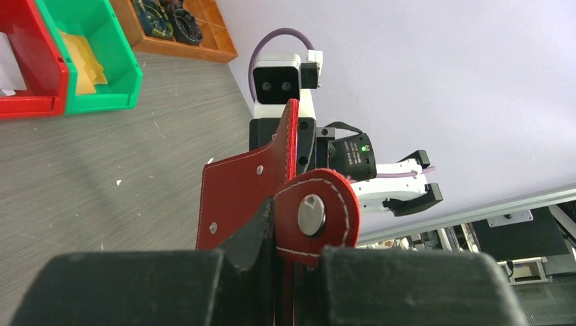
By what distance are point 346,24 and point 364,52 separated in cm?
8.7

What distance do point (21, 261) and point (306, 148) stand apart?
1.211 ft

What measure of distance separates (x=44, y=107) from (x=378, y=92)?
0.724m

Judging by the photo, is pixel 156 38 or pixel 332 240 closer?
pixel 332 240

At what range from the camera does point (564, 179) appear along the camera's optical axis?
2.395 feet

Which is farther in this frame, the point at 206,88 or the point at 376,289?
the point at 206,88

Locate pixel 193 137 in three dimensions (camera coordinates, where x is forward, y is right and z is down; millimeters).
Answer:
(668, -213, -63)

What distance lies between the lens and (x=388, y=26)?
0.752m

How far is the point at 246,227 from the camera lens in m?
0.098

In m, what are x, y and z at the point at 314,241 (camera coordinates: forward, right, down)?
(0.087, 0.008, 0.023)

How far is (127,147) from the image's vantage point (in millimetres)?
513

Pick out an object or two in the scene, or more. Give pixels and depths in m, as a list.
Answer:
- red bin (34, 75): 0.396 m
- card holder (245, 191): 0.173 m

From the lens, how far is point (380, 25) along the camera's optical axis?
2.483 ft

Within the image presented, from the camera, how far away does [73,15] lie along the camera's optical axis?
0.466 metres

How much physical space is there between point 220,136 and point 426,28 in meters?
0.587

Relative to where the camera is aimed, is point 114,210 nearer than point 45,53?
No

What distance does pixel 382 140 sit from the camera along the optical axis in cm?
84.5

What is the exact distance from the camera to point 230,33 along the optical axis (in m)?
0.888
